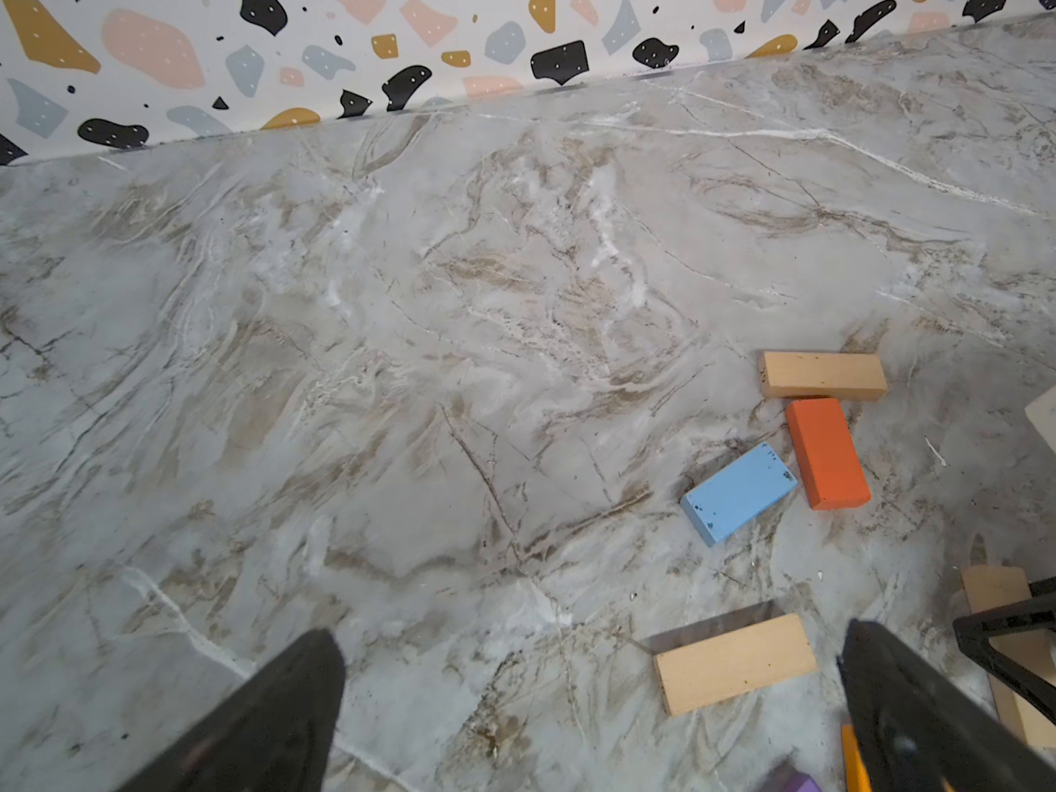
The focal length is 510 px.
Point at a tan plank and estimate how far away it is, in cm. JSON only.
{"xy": [756, 656], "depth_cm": 24.9}
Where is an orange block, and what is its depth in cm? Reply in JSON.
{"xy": [832, 473], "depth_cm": 29.4}
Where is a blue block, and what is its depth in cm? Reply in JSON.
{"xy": [751, 482], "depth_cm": 29.0}
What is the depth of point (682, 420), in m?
0.33
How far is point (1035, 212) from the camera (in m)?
0.42
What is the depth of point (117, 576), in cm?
27.3
